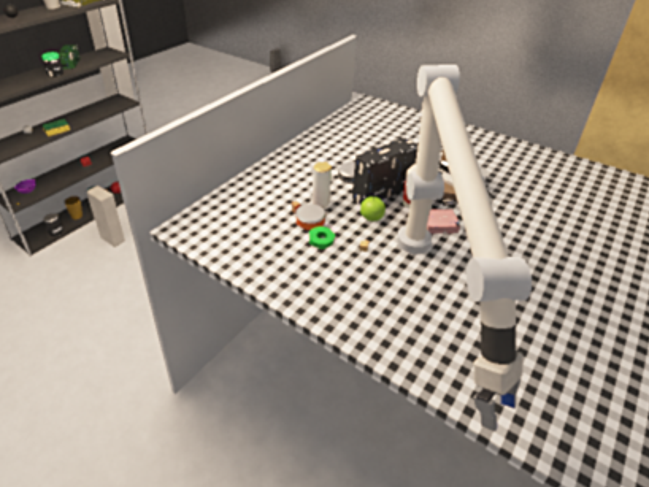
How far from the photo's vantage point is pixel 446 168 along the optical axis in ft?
4.925

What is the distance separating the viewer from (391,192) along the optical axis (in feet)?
4.861

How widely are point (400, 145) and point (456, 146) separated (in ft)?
1.692

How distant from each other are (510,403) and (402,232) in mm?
540

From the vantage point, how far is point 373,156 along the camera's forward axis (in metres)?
1.373

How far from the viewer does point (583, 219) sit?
144.4 cm

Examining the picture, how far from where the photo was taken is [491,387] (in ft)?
2.650

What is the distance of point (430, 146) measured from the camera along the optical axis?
112.4 cm

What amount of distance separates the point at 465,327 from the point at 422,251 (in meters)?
0.239

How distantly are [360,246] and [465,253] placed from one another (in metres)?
0.278

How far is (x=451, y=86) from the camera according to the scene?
102.8cm

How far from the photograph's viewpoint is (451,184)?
148.5 cm

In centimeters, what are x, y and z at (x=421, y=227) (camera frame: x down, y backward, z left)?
(-4.6, -126.0, -24.9)

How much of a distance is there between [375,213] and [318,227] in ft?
0.539

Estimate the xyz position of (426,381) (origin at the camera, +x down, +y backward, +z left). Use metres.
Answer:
(0.271, -1.024, -0.204)

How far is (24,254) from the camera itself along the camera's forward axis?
2417 mm

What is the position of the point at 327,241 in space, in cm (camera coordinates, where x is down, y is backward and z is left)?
(-0.9, -129.4, -1.0)
